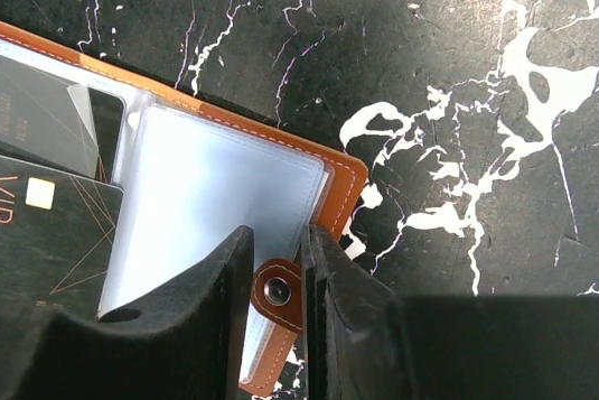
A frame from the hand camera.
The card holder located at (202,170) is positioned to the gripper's left.
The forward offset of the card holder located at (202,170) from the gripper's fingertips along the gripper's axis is 0.017 m.
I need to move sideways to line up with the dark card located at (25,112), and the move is 0.084 m to the left.
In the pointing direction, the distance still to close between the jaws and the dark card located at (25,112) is 0.031 m.
